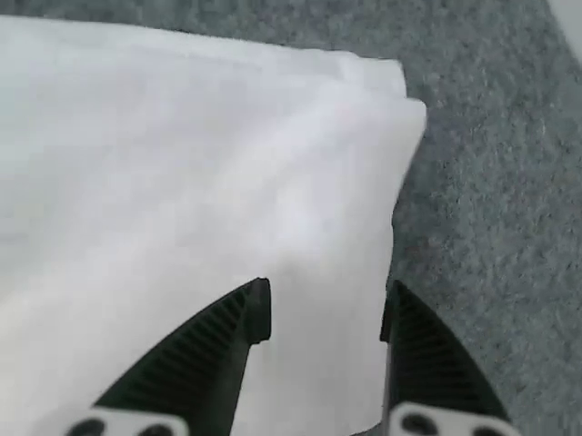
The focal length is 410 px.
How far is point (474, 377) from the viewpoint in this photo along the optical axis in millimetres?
92

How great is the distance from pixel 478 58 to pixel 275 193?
13.3 centimetres

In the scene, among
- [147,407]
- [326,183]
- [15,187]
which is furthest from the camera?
[326,183]

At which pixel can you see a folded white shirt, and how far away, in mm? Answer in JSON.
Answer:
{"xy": [183, 163], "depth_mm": 166}

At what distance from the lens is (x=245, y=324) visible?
113mm

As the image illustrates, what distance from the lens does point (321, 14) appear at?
0.615 feet

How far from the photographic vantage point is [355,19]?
0.193 meters

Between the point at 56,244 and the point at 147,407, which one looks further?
the point at 56,244

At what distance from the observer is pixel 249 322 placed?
0.116m

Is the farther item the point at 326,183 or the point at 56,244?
the point at 326,183

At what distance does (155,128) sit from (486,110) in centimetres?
16.7

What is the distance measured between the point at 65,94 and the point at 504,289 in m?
0.229

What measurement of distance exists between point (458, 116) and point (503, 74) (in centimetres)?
3.8

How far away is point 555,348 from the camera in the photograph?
0.241 meters

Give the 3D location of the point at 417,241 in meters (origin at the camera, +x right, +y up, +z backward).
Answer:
(0.060, -0.011, -0.207)

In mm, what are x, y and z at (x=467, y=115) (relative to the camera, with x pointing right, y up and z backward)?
(88, 54, -215)

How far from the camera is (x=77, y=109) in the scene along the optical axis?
6.06 inches

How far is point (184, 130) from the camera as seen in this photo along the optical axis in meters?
0.167
